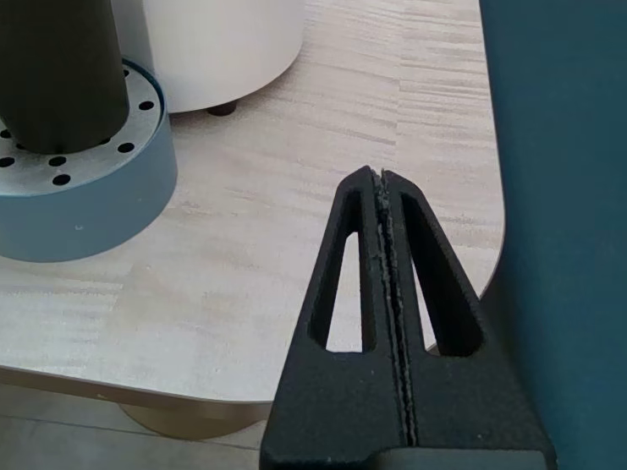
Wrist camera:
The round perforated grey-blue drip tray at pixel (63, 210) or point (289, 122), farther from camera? Point (289, 122)
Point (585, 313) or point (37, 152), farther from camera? Point (585, 313)
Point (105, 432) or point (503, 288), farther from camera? Point (105, 432)
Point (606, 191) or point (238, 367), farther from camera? Point (606, 191)
